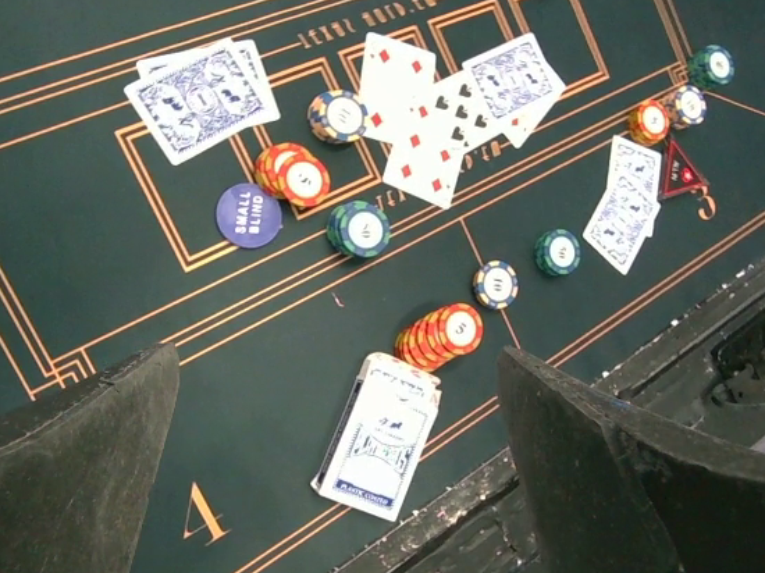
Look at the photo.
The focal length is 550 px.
1. Tell me the sideways offset of the thin playing card at pixel (398, 68) relative to the end effector.
[A] left 4.7 centimetres [B] right 4.7 centimetres
[B] right 4.7 centimetres
2. How far into the scene is the thin playing card at pixel (398, 68), counting from the camera?
[A] 26.9 centimetres [B] 45.0 centimetres [C] 16.1 centimetres [D] 75.3 centimetres
[B] 45.0 centimetres
